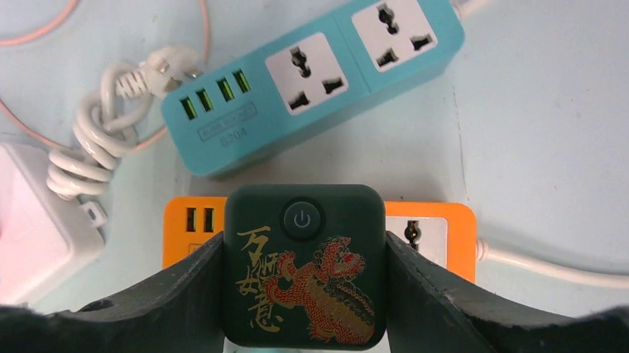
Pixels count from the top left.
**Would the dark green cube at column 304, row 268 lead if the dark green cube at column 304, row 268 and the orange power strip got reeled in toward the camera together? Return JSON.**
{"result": "yes"}

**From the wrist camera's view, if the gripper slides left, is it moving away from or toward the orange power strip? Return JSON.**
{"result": "toward"}

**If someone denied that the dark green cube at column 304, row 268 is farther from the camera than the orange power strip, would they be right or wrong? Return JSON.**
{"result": "right"}

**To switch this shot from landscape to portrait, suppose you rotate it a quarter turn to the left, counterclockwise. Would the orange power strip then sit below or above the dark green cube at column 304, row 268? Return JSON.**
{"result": "below"}

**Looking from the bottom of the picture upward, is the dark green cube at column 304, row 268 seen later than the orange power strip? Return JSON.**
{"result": "no"}

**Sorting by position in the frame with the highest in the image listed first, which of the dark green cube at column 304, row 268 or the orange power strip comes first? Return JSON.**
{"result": "the orange power strip"}

